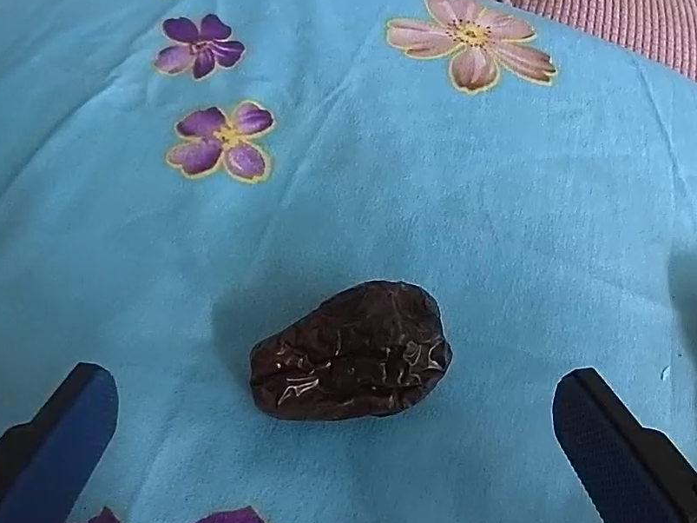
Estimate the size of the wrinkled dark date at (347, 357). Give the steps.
Physical size ≈ 5.3 cm
Edge pixels: (251, 388), (442, 328)
Size in pixels = √((442 − 251)² + (388 − 328)²) = 200 px
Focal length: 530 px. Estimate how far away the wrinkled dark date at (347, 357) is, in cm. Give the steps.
Depth = focal length × physical size ÷ size in pixels = 530 × 5.3 ÷ 200 = 14.0 cm
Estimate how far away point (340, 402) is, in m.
0.132
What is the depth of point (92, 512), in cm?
11.3
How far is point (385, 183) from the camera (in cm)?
19.3
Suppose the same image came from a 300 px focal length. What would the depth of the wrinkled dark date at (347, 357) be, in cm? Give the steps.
Depth = focal length × physical size ÷ size in pixels = 300 × 5.3 ÷ 200 = 8.0 cm
